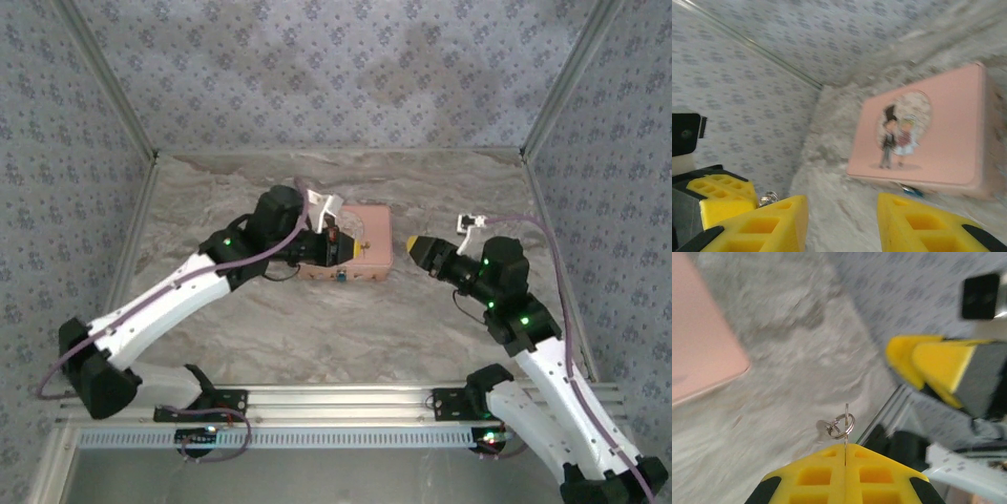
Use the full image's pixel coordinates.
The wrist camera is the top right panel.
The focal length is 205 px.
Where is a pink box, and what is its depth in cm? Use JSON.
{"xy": [944, 158], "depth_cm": 26.4}
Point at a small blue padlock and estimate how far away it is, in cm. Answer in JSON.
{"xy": [910, 190], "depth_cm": 33.0}
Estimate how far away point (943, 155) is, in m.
0.267
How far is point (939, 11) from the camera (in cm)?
52.5
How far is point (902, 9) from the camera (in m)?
0.566
